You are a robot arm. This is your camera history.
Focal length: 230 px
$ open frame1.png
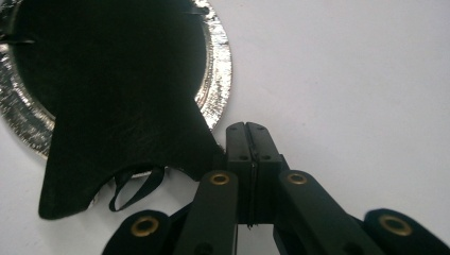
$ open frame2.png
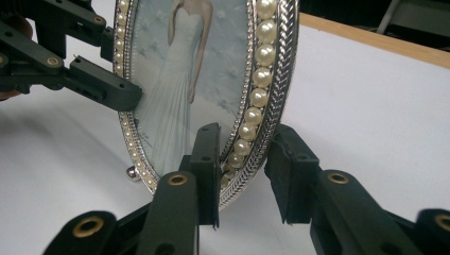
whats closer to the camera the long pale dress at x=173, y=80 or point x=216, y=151 point x=216, y=151
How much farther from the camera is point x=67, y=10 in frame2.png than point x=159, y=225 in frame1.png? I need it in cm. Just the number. 9.7
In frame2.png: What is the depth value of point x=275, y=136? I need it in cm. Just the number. 8.9
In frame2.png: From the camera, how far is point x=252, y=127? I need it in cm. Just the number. 8.6
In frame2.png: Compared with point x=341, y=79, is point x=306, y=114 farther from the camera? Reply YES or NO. NO
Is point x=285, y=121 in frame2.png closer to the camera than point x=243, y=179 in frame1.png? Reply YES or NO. NO
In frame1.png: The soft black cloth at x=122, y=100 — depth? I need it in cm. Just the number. 9.8
